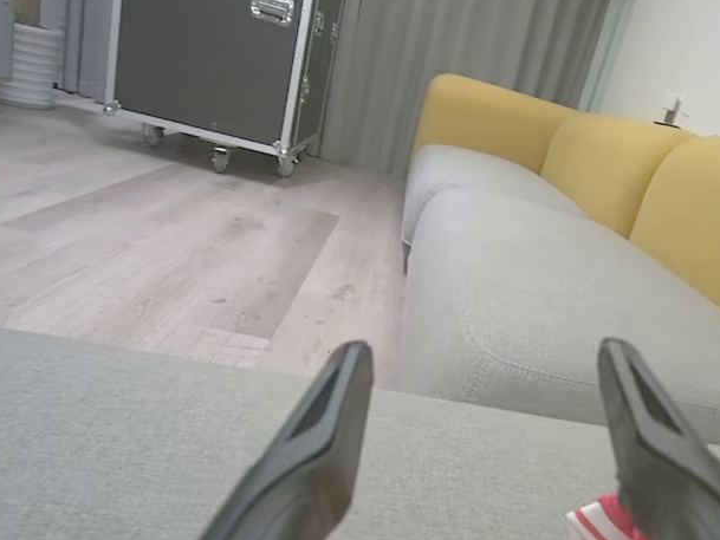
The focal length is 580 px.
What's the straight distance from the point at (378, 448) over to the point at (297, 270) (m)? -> My estimate is 1.402 meters.
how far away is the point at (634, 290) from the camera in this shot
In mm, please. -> Roughly 867 millimeters from the viewpoint.
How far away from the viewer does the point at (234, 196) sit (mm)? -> Looks like 2350 millimeters.
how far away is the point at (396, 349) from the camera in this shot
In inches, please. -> About 52.6 inches from the camera.
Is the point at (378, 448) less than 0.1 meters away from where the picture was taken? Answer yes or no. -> No
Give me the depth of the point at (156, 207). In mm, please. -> That's 2014 millimeters.
